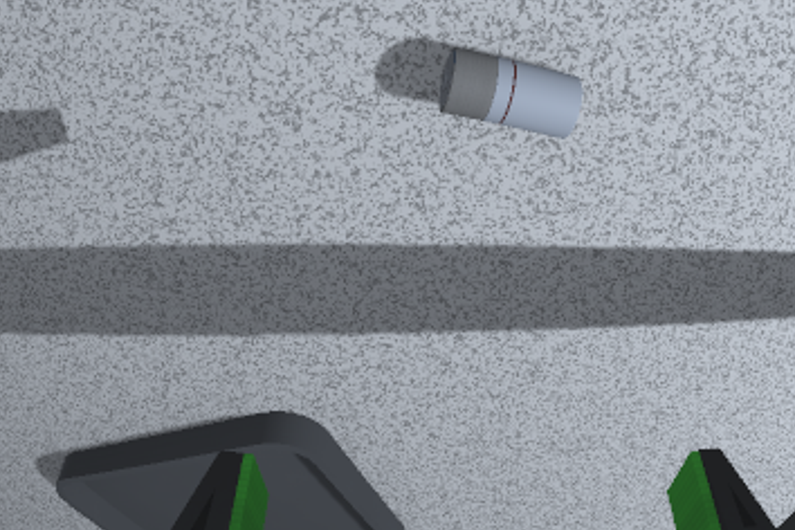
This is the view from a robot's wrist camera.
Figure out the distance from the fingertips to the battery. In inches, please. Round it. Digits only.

6

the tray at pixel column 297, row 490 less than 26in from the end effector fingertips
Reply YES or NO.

YES

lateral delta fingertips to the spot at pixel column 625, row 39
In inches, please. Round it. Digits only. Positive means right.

+3

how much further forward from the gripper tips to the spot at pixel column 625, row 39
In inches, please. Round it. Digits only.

7

